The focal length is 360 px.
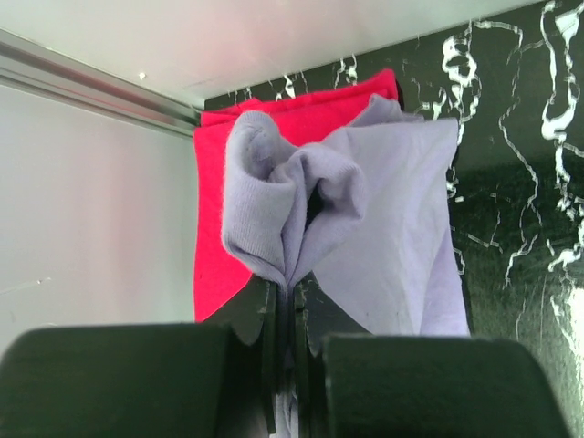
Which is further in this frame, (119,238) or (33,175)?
(119,238)

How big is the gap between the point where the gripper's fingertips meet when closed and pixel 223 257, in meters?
0.240

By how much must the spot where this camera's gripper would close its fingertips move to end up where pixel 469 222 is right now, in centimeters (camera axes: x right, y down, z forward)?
(14.9, -1.9, 14.5)

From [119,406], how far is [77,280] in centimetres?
33.8

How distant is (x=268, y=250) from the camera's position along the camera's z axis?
99mm

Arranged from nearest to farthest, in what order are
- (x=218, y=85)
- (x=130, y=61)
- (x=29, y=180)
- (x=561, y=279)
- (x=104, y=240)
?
(x=561, y=279), (x=29, y=180), (x=130, y=61), (x=104, y=240), (x=218, y=85)

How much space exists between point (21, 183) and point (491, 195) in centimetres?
37.9

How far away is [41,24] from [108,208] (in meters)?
0.159

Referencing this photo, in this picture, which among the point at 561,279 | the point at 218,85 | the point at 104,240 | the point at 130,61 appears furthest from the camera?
the point at 218,85

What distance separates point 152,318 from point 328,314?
347 millimetres

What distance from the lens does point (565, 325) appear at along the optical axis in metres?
0.264

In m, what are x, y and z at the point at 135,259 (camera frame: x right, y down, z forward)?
(-0.166, 0.039, 0.372)

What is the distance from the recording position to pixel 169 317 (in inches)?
15.91

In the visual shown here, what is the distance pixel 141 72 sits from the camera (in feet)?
1.114

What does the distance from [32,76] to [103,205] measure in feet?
0.396

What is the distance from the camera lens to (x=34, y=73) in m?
0.281

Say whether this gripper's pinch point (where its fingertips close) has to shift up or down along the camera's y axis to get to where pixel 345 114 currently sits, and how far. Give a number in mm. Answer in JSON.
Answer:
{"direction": "up", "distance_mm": 116}

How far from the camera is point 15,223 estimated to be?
0.900 ft

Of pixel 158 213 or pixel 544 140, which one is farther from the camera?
pixel 158 213

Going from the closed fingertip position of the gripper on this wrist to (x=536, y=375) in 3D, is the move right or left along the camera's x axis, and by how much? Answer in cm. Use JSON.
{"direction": "right", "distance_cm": 2.3}

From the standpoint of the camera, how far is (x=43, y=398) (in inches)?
1.18

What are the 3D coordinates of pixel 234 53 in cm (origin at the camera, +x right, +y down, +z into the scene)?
(-5.3, -15.4, 32.2)

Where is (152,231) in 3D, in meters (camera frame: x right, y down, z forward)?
(-0.156, 0.010, 0.393)

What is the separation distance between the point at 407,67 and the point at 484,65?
63 millimetres

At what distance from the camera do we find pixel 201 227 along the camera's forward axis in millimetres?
387

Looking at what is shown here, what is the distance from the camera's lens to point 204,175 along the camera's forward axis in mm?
384

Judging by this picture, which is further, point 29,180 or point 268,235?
point 29,180
